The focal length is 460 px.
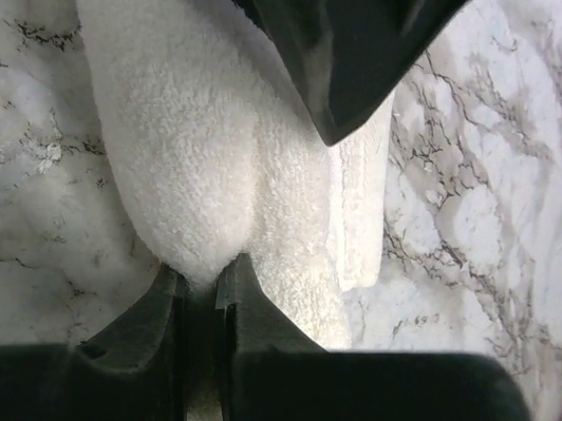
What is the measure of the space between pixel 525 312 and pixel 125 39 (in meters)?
0.35

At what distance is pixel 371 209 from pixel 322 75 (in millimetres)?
113

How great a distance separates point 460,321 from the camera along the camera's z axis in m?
0.30

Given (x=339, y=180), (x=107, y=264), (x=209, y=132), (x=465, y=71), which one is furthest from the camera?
(x=465, y=71)

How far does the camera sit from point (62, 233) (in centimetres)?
13.5

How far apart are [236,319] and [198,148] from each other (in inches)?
1.93

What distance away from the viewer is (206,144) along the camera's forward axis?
119mm

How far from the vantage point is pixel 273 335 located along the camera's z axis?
0.269 feet

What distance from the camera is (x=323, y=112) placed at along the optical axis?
4.13 inches

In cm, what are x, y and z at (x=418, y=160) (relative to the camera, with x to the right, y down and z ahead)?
(7.0, -2.6, 24.3)

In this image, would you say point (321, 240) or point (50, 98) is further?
point (321, 240)

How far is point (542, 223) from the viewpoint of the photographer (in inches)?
13.66

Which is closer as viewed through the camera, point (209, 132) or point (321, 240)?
point (209, 132)

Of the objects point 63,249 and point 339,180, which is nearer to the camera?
point 63,249

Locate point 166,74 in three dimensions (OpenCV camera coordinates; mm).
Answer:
(-29, -34, 112)

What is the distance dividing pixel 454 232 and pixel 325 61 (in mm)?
217

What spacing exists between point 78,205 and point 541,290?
1.155ft

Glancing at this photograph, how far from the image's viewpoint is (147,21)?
10.9cm

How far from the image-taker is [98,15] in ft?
0.36

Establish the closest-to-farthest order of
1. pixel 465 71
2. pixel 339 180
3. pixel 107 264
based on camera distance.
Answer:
pixel 107 264, pixel 339 180, pixel 465 71

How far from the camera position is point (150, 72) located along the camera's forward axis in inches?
4.40

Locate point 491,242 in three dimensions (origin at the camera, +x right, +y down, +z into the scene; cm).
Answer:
(13.2, 2.0, 30.5)

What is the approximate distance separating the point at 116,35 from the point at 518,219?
0.29 meters
